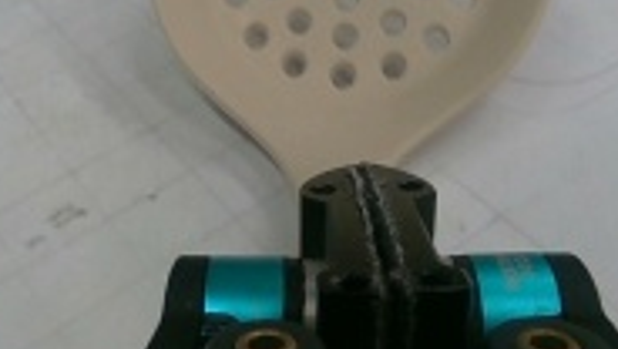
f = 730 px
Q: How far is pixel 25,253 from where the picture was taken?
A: 165 millimetres
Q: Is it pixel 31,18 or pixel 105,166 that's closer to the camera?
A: Pixel 105,166
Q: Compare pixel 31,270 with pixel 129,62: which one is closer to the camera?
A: Pixel 31,270
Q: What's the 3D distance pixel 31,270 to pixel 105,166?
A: 33 millimetres
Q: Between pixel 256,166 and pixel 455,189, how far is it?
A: 48 millimetres
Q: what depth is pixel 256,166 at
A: 180 millimetres
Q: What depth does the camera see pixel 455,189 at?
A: 173 millimetres
